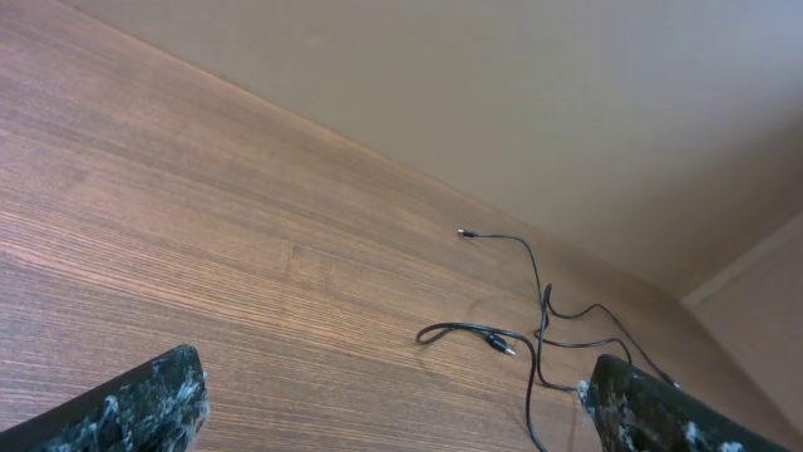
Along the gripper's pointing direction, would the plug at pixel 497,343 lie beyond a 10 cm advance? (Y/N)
Y

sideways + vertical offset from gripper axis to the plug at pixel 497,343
9.9 cm right; 22.1 cm down

